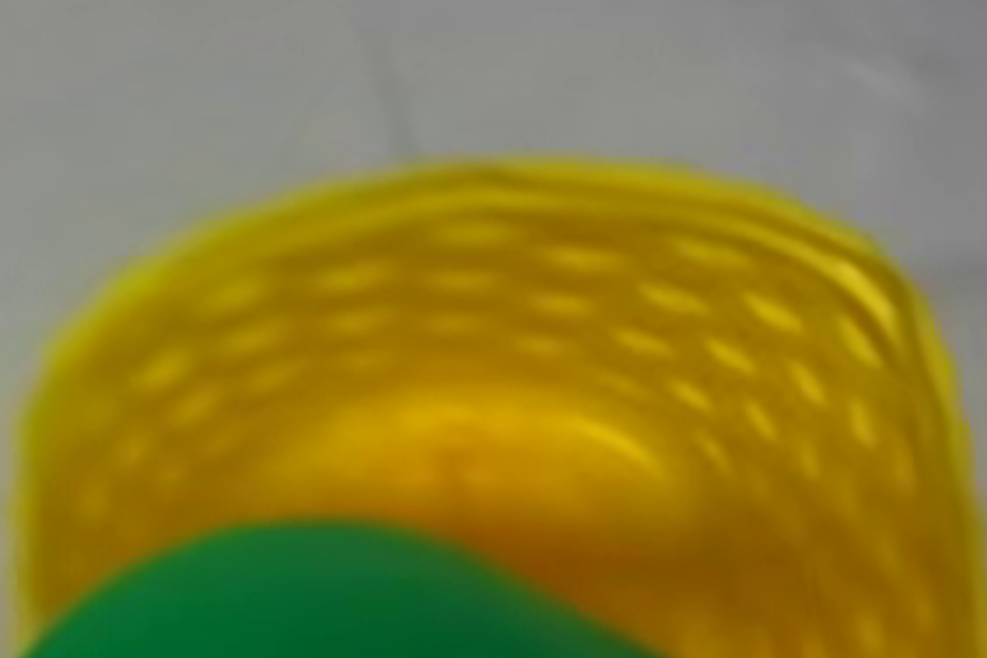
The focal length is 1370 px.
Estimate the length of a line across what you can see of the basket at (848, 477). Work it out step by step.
Actual size ≈ 17.4 cm
Edges: (68, 333), (978, 529)
Apparent size = √((978 − 68)² + (529 − 333)²) = 931 px
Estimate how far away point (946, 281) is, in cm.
37.1
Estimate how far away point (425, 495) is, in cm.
34.1
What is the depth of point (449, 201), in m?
0.26
